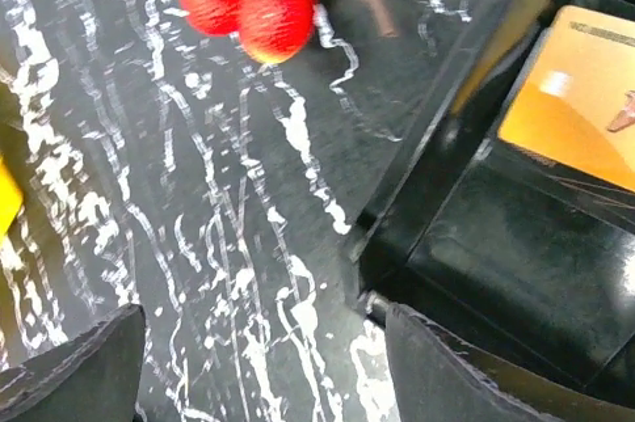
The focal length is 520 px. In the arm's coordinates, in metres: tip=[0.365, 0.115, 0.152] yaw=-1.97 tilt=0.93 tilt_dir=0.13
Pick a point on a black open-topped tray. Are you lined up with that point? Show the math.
Black open-topped tray: at (549, 265)
Going straight down, the gripper lands at: (422, 264)
Gap right in the picture ≈ 0.058 m
Gap up in the picture ≈ 0.003 m
Picture right, in the arm's axes = (cos(yaw), sin(yaw)) = (cos(-1.97), sin(-1.97)) = (-0.389, -0.921)
Picture up, in the arm's axes = (-sin(yaw), cos(yaw)) = (0.921, -0.389)
Move = gap right * picture right + gap up * picture up = 0.058 * (-0.389, -0.921) + 0.003 * (0.921, -0.389) = (-0.020, -0.055) m
New position = tip + move = (0.365, 0.115) + (-0.020, -0.055) = (0.345, 0.060) m
Distance to move = sqrt((-0.020)^2 + (-0.055)^2) = 0.059 m
Lined up (within 0.02 m)? 0.059 >= 0.02, so no
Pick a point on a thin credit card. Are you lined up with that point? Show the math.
Thin credit card: at (598, 108)
Going straight down, the gripper lands at: (422, 264)
Gap right in the picture ≈ 0.075 m
Gap up in the picture ≈ 0.067 m
Picture right, in the arm's axes = (cos(yaw), sin(yaw)) = (cos(-1.97), sin(-1.97)) = (-0.389, -0.921)
Picture up, in the arm's axes = (-sin(yaw), cos(yaw)) = (0.921, -0.389)
Move = gap right * picture right + gap up * picture up = 0.075 * (-0.389, -0.921) + 0.067 * (0.921, -0.389) = (0.033, -0.095) m
New position = tip + move = (0.365, 0.115) + (0.033, -0.095) = (0.398, 0.020) m
Distance to move = sqrt(0.033^2 + (-0.095)^2) = 0.101 m
Lined up (within 0.02 m)? 0.101 >= 0.02, so no
